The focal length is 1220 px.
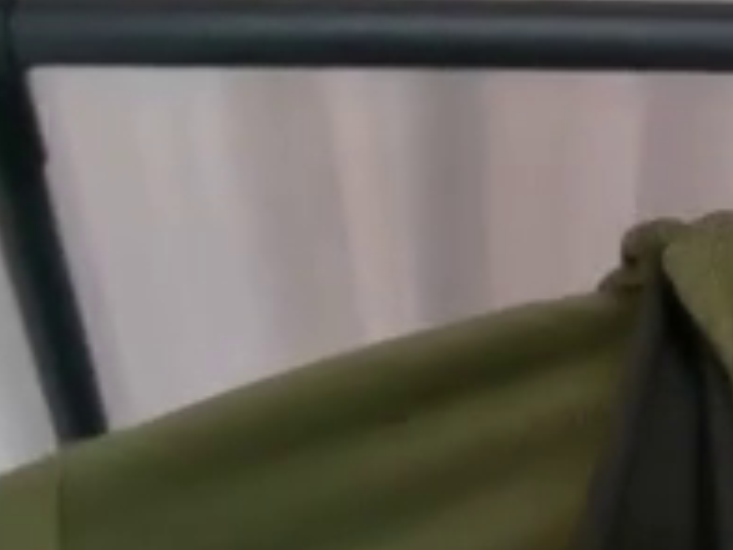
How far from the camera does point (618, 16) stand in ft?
1.21

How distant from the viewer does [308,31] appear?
39.8cm

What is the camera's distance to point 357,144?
1.18 meters

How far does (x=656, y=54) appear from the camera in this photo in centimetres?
37.3

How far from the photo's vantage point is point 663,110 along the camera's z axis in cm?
111.5

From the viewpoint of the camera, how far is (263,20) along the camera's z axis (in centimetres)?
39.7

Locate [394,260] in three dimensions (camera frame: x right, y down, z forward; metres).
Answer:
(0.034, -0.013, 1.246)

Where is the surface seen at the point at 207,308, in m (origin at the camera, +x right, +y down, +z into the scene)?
(-0.155, 0.037, 1.323)

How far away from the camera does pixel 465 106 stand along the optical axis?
1.14 m

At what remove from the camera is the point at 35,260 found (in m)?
0.48

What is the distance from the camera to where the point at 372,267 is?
126.0 centimetres

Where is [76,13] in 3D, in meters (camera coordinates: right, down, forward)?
(-0.087, -0.082, 0.412)
